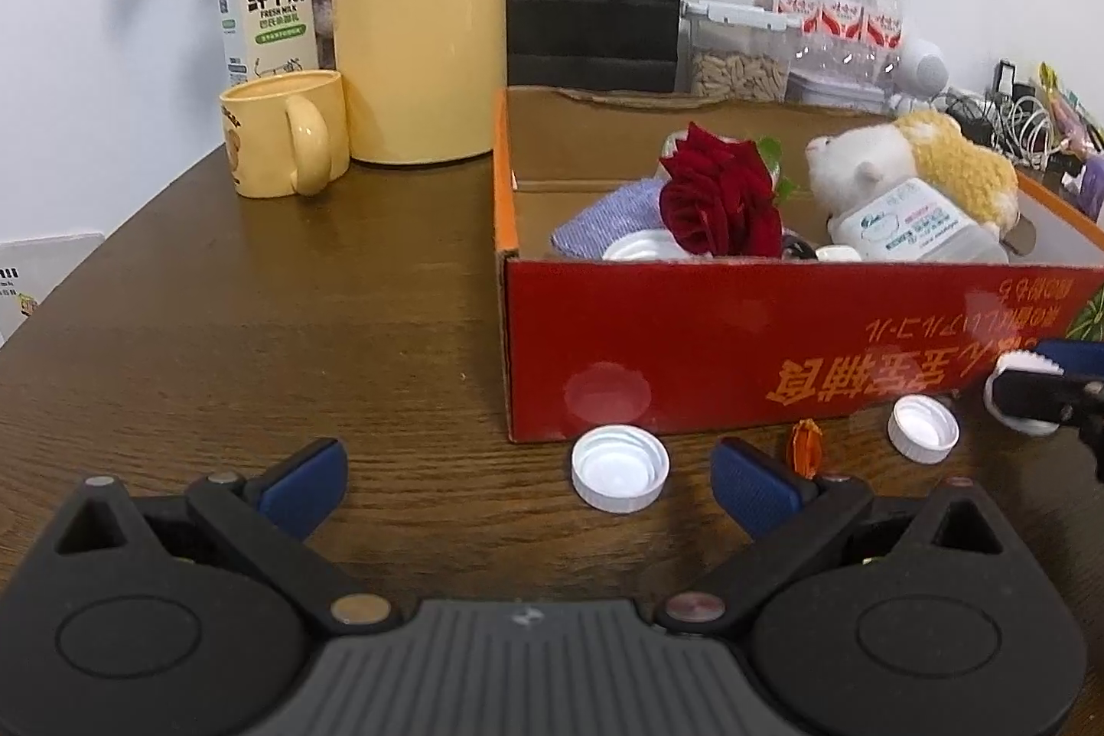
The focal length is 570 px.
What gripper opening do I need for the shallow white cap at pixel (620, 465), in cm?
2.9
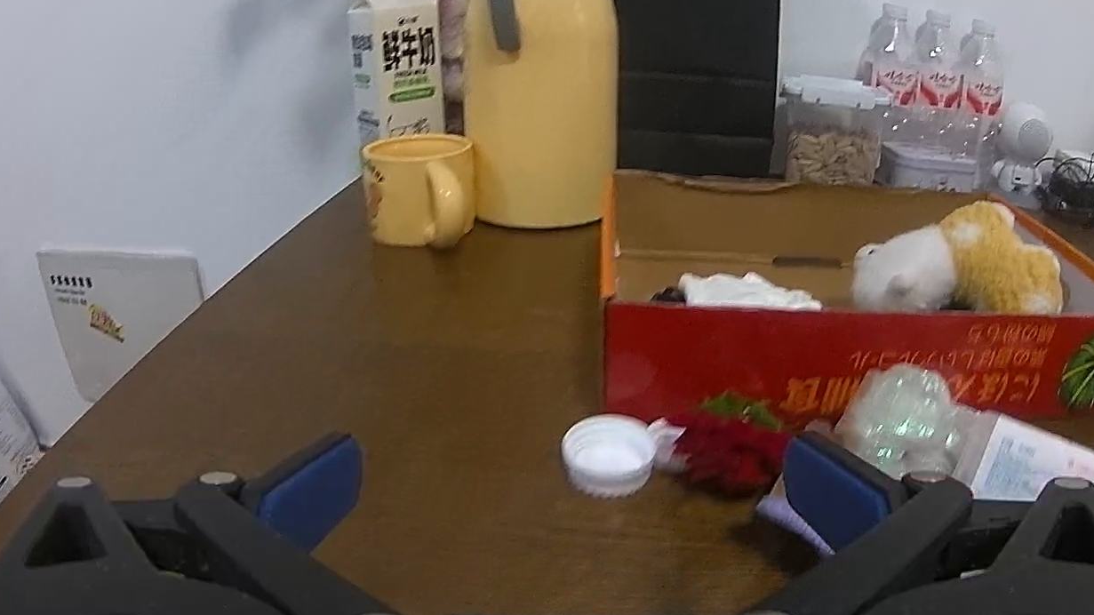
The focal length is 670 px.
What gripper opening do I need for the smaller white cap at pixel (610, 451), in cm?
3.9
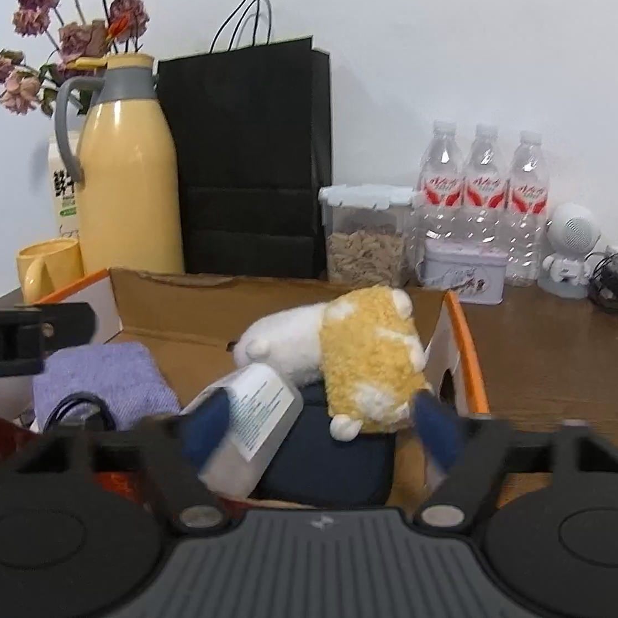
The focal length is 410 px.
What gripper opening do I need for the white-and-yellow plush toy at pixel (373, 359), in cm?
5.6
